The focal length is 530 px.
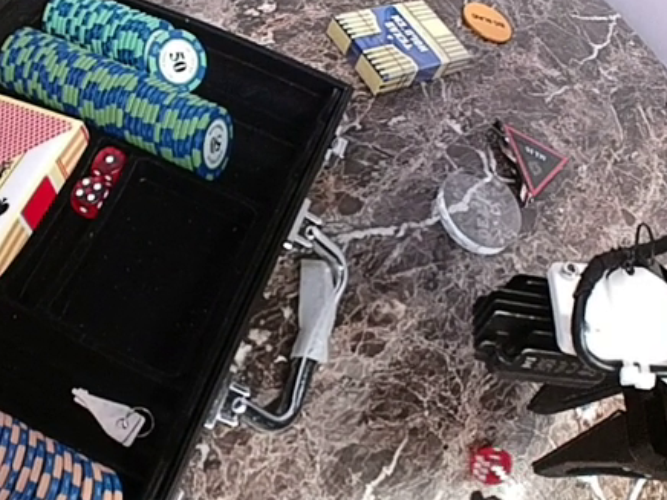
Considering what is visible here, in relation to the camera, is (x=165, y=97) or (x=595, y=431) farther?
(x=165, y=97)

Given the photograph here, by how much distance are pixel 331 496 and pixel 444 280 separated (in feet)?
0.461

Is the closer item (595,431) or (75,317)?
(595,431)

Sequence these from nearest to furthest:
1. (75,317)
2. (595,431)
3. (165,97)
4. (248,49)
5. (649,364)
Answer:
(649,364)
(595,431)
(75,317)
(165,97)
(248,49)

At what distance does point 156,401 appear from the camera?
220 mm

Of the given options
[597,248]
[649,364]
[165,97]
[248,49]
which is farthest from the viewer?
[597,248]

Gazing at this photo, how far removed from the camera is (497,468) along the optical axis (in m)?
0.268

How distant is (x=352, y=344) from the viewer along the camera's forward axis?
27.6cm

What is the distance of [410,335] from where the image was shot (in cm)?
28.8

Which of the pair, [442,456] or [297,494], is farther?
[442,456]

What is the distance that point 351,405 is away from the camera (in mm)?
262

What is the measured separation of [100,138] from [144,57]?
0.186ft

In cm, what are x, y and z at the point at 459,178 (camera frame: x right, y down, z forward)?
(8.3, -4.7, 33.7)

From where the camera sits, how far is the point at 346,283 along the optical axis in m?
0.289

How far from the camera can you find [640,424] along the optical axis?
18.1 cm

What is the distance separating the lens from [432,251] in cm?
31.4

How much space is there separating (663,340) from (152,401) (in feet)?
0.716

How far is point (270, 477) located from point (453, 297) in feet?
0.485

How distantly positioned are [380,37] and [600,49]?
0.296 meters

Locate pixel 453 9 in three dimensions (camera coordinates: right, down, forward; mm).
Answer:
(110, -214, 431)

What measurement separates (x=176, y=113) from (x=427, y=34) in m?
0.214

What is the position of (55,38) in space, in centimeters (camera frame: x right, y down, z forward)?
(-15.4, -11.9, 24.9)

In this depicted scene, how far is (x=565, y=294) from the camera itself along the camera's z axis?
0.566 ft
